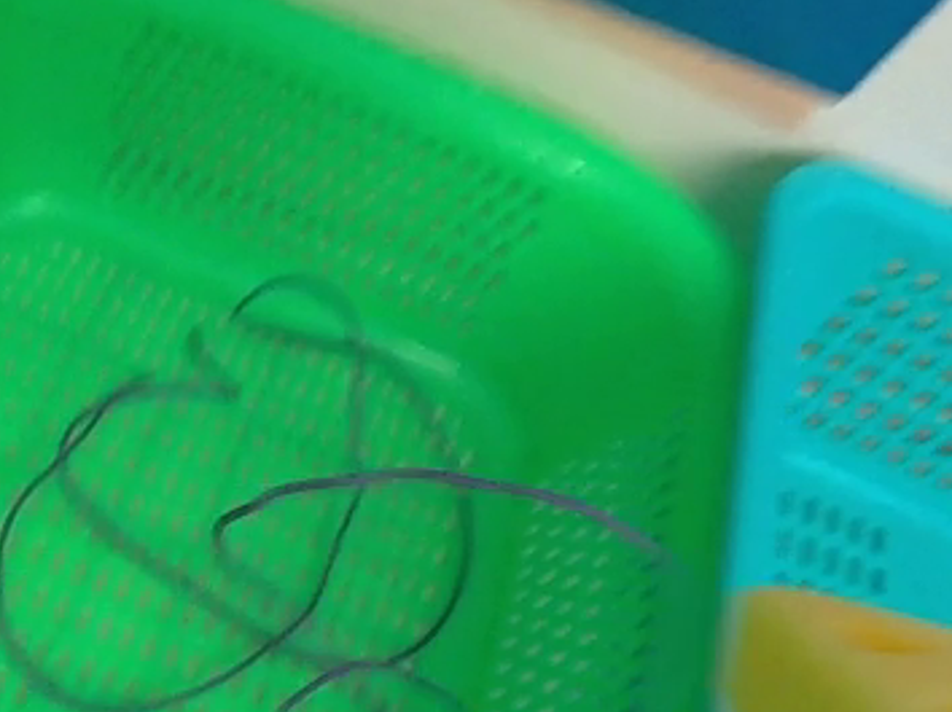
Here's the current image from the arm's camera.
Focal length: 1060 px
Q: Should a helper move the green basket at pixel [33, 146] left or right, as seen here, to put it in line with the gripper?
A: Right.
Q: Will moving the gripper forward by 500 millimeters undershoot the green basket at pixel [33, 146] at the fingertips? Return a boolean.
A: False
